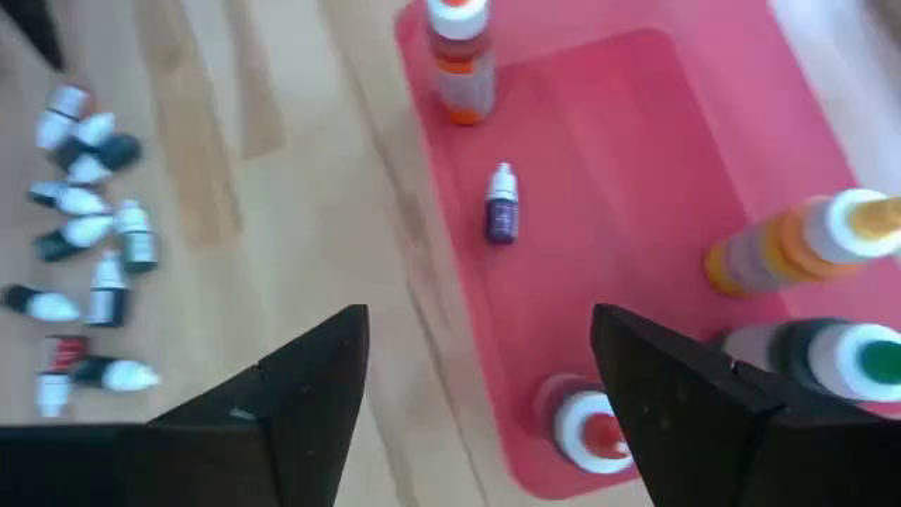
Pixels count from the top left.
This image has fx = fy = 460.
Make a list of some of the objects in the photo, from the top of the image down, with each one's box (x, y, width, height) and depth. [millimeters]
red plastic tray: [396, 0, 505, 499]; 287 mm
orange bottle: [427, 0, 69, 125]; 216 mm
small dropper bottle: [486, 162, 33, 82]; 265 mm
small dropper bottle: [28, 182, 82, 33]; 296 mm
yellow paint bottle: [704, 189, 197, 108]; 179 mm
small dropper bottle: [117, 200, 41, 73]; 283 mm
small dropper bottle: [32, 215, 82, 47]; 289 mm
small dropper bottle: [86, 251, 44, 77]; 278 mm
small dropper bottle: [0, 284, 80, 39]; 280 mm
small dropper bottle: [35, 335, 54, 83]; 272 mm
small dropper bottle: [70, 355, 90, 37]; 266 mm

